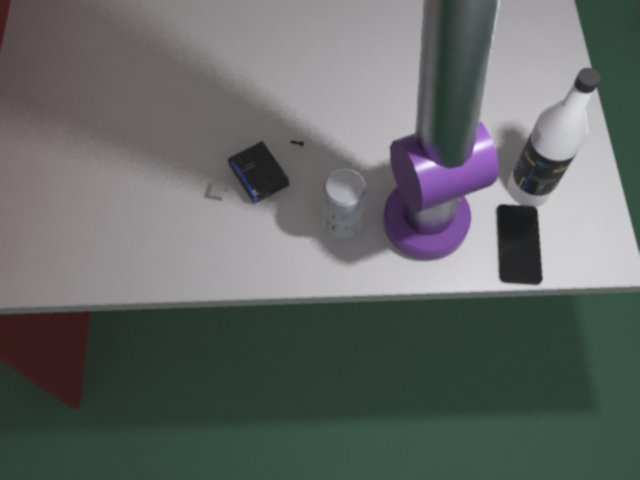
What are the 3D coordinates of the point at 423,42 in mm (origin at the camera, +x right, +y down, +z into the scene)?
(122, -233, 825)

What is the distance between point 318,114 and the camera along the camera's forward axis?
1.282 metres

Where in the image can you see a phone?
(519, 244)

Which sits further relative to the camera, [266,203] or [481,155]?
[266,203]

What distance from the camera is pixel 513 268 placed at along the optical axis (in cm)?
114.0

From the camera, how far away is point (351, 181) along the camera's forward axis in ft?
3.543

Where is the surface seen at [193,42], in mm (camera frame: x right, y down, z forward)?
(-245, -382, 1356)

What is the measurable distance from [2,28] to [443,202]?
3.078ft

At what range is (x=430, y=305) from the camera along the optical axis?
1846 mm

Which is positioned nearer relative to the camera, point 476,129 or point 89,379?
point 476,129

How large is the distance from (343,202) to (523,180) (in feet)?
1.020

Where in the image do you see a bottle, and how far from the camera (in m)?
(553, 143), 1.032 m

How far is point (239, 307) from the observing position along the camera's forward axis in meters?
1.845

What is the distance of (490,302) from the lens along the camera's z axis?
72.83 inches

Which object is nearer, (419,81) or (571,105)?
(419,81)

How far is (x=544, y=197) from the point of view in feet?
3.843

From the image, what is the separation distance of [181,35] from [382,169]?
486 millimetres

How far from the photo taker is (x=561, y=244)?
3.832ft

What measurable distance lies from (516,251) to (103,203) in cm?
70.2
